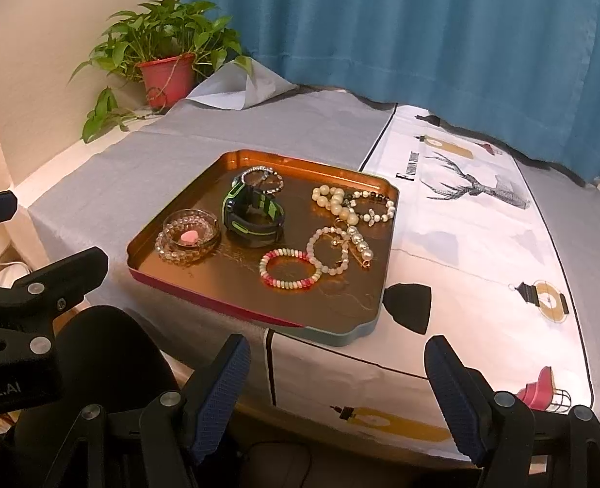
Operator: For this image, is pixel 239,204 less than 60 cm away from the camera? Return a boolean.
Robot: true
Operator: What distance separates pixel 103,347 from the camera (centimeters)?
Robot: 23.8 cm
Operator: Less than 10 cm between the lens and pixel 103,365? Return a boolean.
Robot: false
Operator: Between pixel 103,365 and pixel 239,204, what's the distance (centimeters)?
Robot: 21.8 cm
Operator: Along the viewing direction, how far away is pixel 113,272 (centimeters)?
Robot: 28.3 cm
